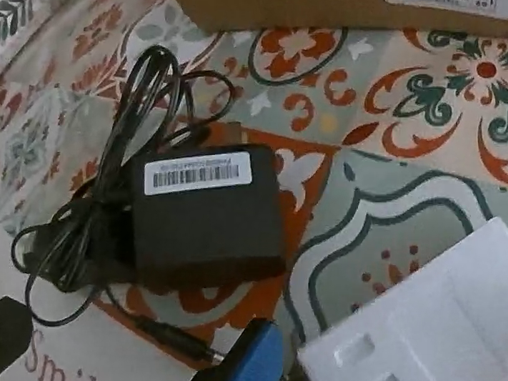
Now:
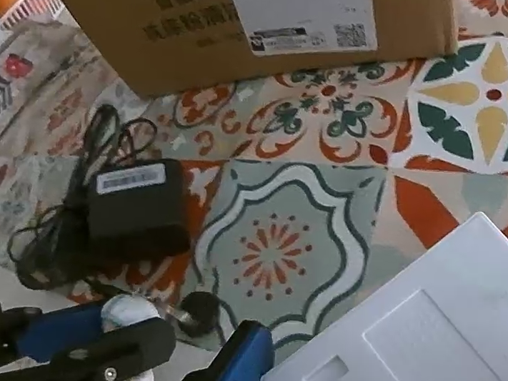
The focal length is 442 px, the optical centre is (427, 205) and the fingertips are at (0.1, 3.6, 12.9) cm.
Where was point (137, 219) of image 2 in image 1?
[210, 243]
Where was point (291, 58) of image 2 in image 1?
[438, 14]
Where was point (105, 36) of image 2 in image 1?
out of view
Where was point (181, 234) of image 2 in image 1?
[276, 264]
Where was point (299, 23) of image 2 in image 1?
out of view
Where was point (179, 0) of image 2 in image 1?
out of view
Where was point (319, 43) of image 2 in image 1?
[486, 5]
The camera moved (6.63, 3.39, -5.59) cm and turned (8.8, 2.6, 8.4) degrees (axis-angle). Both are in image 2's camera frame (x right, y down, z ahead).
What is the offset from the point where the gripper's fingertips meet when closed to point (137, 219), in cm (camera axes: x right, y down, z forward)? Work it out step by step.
In image 1: (210, 243)
Lens distortion: noticeable, but triangulation still works here
Without the rotation = (210, 243) rotated by (-8.8, -2.6, -8.4) degrees = (191, 349)
Parallax in y = 349 - 219 = 130 px
Pixels from centre = 349 - 205 = 144 px
Depth = (focal length * move down - pixels from centre * move ahead) / parallax = (442 * 3.39 - 144 * (-5.59)) / 130 = (1498.38 - (-804.96)) / 130 = 2303.34 / 130 = 17.7 cm
Right of the camera ≈ -13.8 cm
Down from the camera ≈ 0.7 cm
From the fingertips = (right, down, depth) - fingertips = (-13.8, 0.7, 17.7) - (0.1, 3.6, 12.9) = (-13.9, -2.9, 4.8) cm
Between the fingers? no
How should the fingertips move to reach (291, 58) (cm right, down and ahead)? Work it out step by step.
In image 1: (438, 14)
Lens distortion: too large to triangulate
Depth ≈ 24.0 cm
Right of the camera ≈ -7.9 cm
Down from the camera ≈ -8.6 cm
From the fingertips = (right, down, depth) - fingertips = (-7.9, -8.6, 24.0) - (0.1, 3.6, 12.9) = (-8.0, -12.2, 11.1) cm
Between the fingers? no
